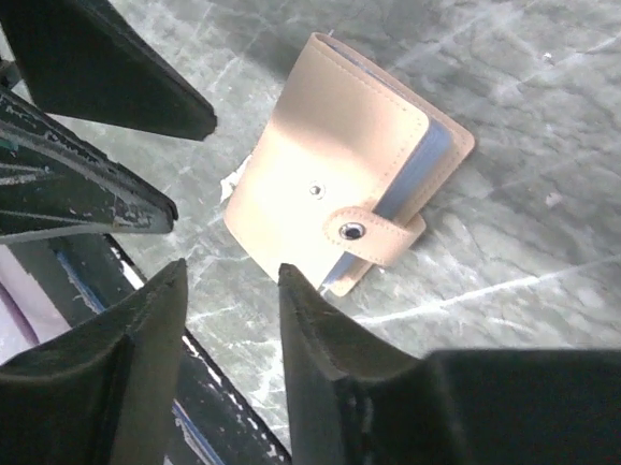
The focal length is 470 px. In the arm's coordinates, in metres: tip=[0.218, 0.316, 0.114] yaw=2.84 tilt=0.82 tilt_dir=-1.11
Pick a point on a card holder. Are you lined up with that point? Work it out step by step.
Card holder: at (352, 161)
Spot straight below the gripper: (324, 219)
Gap right in the picture ≈ 0.009 m
Gap up in the picture ≈ 0.026 m
Picture right, in the arm's axes = (cos(yaw), sin(yaw)) = (cos(2.84), sin(2.84)) = (-0.955, 0.297)
Picture up, in the arm's axes = (-sin(yaw), cos(yaw)) = (-0.297, -0.955)
Move = gap right × picture right + gap up × picture up = 0.009 × (-0.955, 0.297) + 0.026 × (-0.297, -0.955) = (-0.016, -0.022) m
Goal = tip + move = (0.218, 0.316) + (-0.016, -0.022) = (0.202, 0.294) m
Length of the move = √((-0.016)² + (-0.022)²) = 0.027 m
Lined up (within 0.02 m)? 0.027 ≥ 0.02, so no
